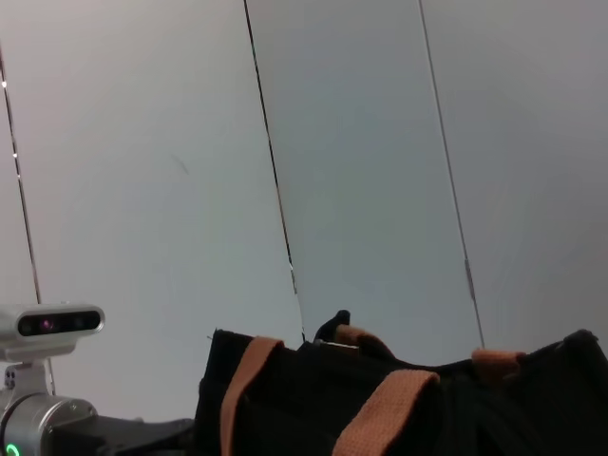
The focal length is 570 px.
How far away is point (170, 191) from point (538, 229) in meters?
0.543

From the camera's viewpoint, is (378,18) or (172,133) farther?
(172,133)

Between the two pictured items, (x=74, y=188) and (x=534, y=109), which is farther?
(x=74, y=188)

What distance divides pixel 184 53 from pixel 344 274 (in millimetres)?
433

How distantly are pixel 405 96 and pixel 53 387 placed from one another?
23.61 inches

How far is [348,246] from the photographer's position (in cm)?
84.4

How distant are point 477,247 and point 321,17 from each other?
0.409 meters

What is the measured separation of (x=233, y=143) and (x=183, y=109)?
9.5 centimetres

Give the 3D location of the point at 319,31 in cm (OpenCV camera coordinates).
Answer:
(1.3, -28.7, 83.9)

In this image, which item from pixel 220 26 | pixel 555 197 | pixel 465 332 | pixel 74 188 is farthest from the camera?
pixel 220 26

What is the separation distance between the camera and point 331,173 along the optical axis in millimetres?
857

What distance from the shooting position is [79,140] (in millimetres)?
824

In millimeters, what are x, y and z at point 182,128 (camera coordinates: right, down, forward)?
(-201, -159, 909)

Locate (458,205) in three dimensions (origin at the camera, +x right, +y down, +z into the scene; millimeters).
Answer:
(171, -27, 667)

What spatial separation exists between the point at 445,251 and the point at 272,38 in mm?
475

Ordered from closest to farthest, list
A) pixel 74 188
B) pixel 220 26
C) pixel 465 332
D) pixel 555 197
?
pixel 555 197 < pixel 465 332 < pixel 74 188 < pixel 220 26

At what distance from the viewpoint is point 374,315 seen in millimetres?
816

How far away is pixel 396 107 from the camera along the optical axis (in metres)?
0.727

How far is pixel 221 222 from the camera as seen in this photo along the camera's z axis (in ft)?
3.048

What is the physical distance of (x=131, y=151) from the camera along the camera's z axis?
0.863m

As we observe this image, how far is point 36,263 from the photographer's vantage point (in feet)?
2.570

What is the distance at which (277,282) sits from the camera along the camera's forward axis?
0.968m

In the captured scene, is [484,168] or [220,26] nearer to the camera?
[484,168]
